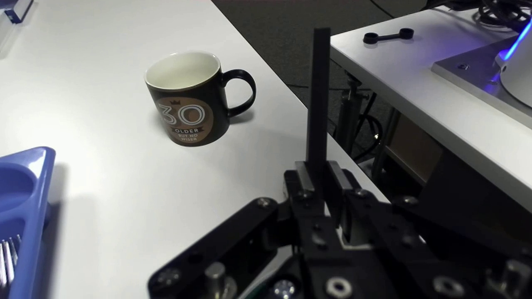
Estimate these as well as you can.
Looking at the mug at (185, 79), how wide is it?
11.5 centimetres.

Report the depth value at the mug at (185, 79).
37.7 centimetres.

